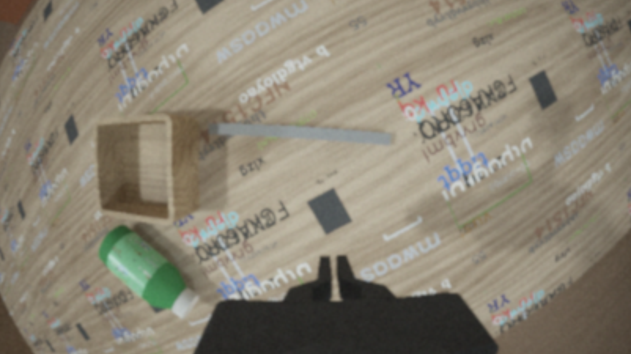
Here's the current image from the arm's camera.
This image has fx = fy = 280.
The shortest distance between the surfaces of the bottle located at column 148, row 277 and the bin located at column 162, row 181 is 16 mm.
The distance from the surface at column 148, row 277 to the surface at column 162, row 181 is 94 mm.
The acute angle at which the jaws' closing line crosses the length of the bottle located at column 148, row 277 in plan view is 33 deg.
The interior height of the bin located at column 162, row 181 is 40 mm.
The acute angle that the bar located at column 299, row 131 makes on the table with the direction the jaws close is 4 deg.
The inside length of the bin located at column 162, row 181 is 90 mm.
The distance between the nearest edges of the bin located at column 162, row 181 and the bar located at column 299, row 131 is 14 mm.
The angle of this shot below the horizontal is 80 deg.
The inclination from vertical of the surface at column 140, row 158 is 90 deg.
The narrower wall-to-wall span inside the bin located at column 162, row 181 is 81 mm.
